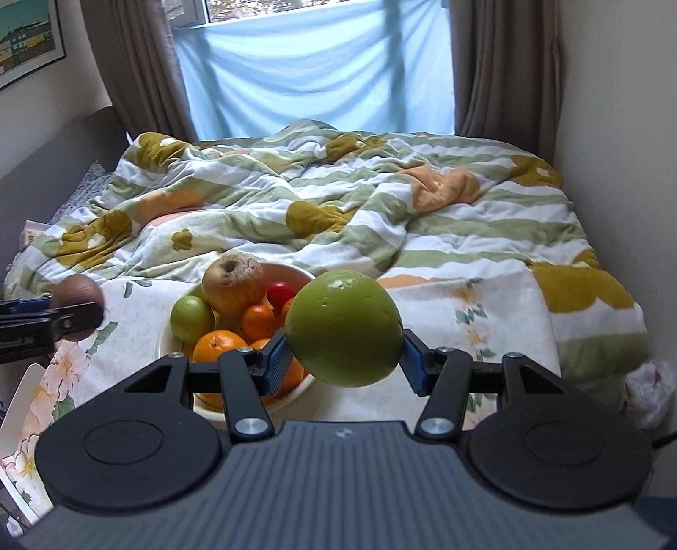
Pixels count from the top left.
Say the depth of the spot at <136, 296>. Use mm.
around 399 millimeters
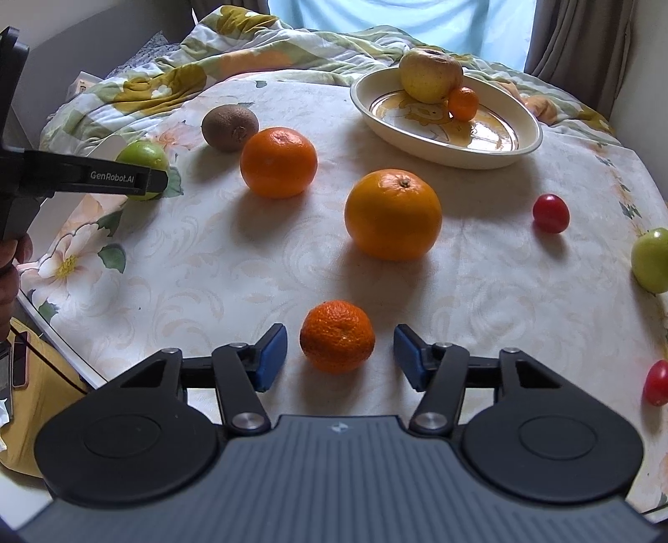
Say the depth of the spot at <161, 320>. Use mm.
around 169 millimeters
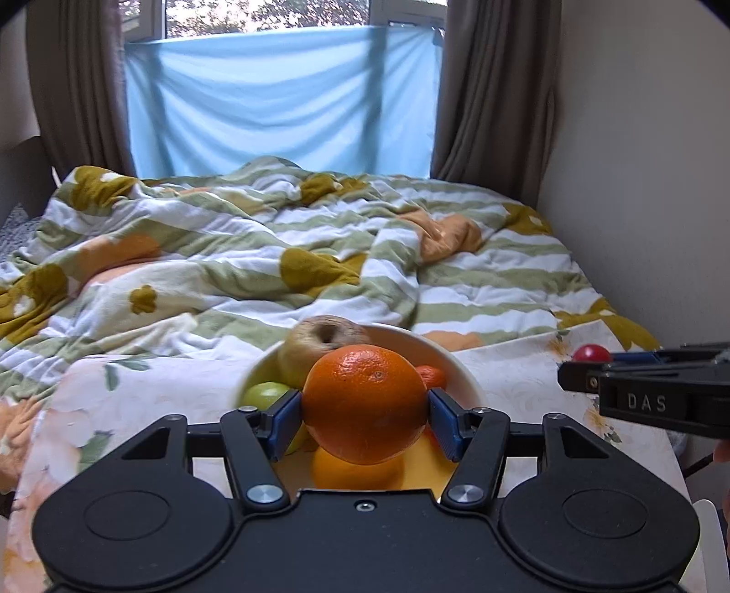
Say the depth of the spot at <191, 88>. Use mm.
around 1005 millimeters
